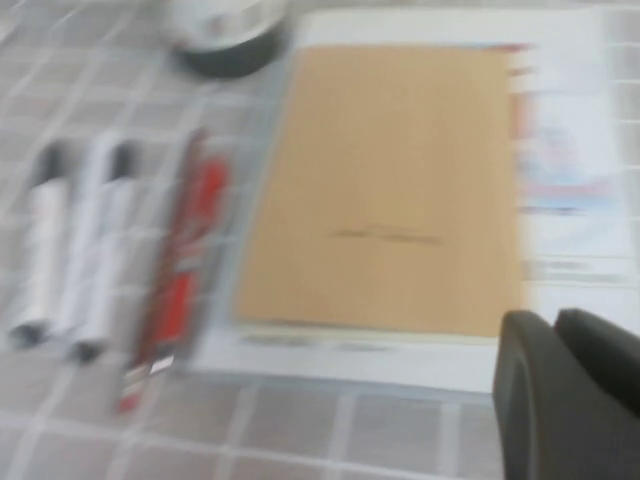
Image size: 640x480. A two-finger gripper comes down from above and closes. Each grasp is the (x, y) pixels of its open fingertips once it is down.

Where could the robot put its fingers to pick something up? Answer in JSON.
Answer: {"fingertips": [[58, 231], [137, 222]]}

